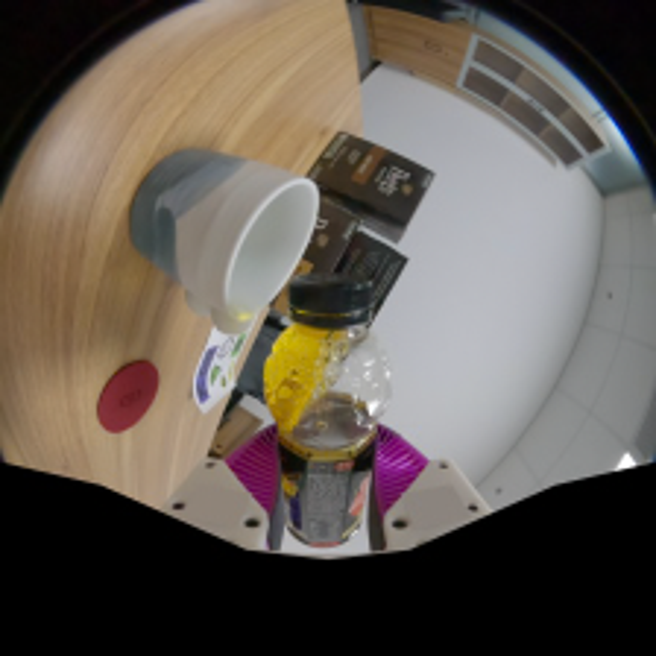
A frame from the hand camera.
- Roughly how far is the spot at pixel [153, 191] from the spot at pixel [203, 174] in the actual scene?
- About 32 millimetres.
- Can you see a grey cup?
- Yep.
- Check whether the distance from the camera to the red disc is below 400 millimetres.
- Yep.
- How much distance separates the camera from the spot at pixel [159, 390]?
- About 237 millimetres.
